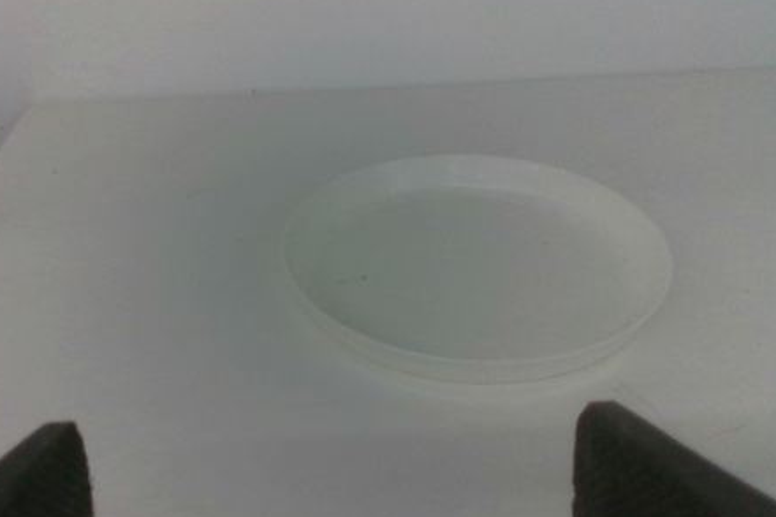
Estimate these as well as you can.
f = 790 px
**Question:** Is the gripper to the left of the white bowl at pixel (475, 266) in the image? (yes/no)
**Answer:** yes

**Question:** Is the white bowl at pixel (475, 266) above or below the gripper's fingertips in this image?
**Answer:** above

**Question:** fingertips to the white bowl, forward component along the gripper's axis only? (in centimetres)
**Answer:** 27.7

